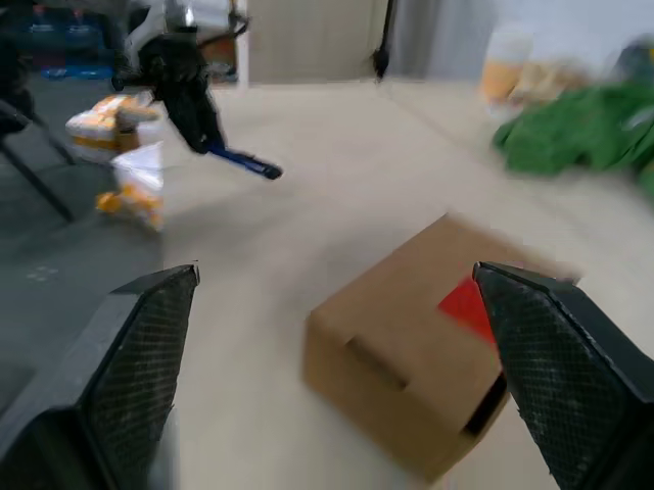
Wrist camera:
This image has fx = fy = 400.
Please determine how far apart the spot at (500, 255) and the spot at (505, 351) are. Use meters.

0.191 meters

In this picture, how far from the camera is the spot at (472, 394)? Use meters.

0.175 meters

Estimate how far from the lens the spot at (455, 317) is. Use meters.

0.216 meters

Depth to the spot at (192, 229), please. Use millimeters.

356 millimeters

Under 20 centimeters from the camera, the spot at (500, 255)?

no

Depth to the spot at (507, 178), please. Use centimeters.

47.8 centimeters

